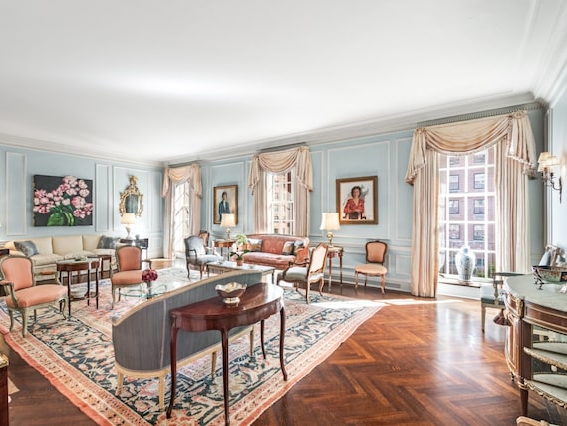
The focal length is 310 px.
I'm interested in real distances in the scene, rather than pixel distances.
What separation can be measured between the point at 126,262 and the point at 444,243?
517 centimetres

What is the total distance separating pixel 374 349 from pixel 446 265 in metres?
3.07

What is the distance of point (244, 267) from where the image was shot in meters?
4.76

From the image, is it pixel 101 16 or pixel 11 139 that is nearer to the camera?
pixel 101 16

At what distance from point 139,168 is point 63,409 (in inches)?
284

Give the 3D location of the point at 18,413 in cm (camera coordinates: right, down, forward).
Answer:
(-170, 128, 192)

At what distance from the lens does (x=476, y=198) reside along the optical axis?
5194mm

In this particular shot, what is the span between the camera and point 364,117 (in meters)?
5.19

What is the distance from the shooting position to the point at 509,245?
171 inches

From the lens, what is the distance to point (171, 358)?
187cm

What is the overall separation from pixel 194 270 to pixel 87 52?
4803 mm

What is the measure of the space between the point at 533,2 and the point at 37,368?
4.91 metres

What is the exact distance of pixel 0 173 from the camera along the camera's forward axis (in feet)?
19.2

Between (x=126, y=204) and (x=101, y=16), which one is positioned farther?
(x=126, y=204)

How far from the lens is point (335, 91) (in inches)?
161

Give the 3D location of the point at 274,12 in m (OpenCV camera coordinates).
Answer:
(-0.08, -1.60, 2.48)

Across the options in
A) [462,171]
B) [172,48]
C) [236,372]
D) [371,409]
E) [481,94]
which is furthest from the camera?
[462,171]

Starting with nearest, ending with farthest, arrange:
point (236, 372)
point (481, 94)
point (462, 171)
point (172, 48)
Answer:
point (236, 372) → point (172, 48) → point (481, 94) → point (462, 171)

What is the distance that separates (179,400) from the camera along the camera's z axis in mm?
2106

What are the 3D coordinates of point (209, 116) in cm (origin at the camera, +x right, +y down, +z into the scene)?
(-121, -158, 502)

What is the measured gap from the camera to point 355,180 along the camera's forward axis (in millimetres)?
5717

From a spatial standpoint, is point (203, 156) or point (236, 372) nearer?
point (236, 372)

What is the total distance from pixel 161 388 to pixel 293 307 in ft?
8.04
